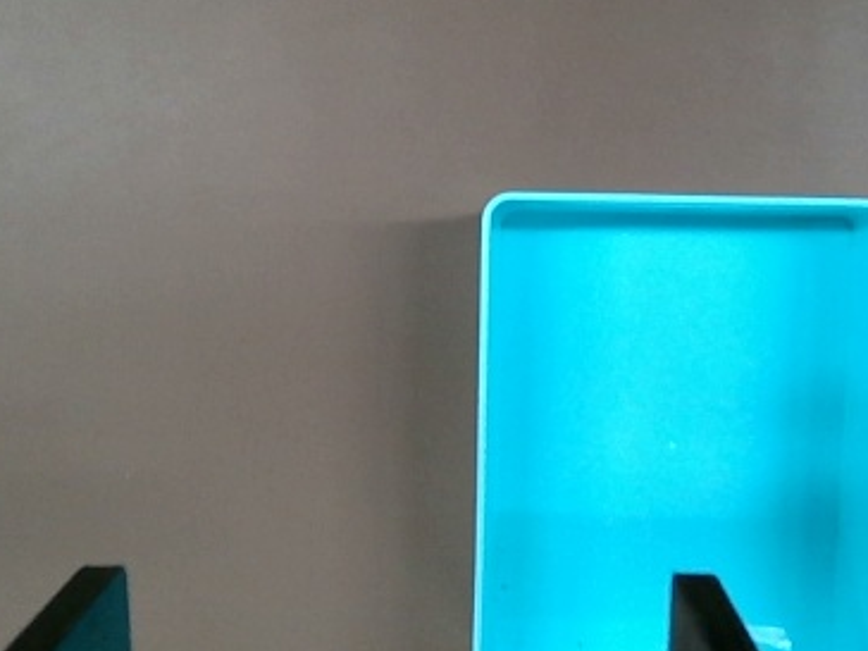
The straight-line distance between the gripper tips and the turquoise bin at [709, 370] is 44.7 centimetres.
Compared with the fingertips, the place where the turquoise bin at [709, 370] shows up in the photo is higher.
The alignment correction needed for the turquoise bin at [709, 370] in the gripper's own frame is 16.6 centimetres right and 6.2 centimetres down.
